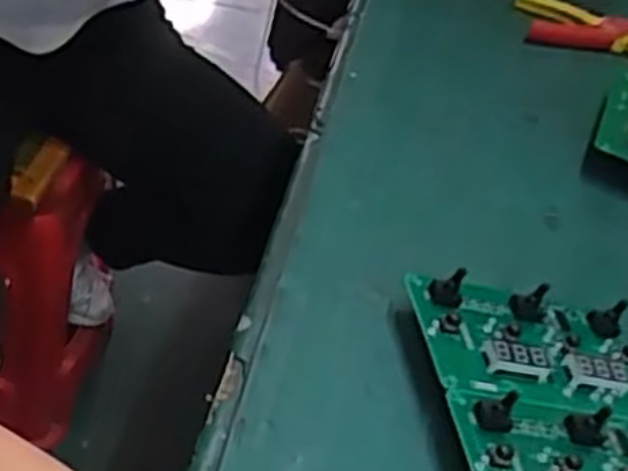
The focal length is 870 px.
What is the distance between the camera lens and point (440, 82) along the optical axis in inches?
34.18

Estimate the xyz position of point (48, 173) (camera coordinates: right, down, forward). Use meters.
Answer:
(-0.307, -0.073, 0.974)

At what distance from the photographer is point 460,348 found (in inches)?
22.37

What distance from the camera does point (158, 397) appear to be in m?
1.485

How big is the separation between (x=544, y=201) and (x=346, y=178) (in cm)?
16.8

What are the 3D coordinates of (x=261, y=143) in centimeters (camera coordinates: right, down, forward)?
(-6.9, -10.6, 104.9)

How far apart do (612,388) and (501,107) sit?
1.142 feet

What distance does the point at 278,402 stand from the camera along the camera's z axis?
520 millimetres

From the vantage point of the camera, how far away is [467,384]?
1.777 feet

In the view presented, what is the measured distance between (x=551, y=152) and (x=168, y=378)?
864 mm

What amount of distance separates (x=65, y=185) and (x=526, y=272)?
1.818 feet

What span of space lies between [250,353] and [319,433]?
0.066 metres

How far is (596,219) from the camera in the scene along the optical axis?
0.770 m

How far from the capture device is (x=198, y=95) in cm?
105.1

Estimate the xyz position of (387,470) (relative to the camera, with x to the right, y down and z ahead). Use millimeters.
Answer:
(40, 136, 509)

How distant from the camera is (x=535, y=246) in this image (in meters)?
0.732

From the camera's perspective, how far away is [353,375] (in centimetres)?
56.1
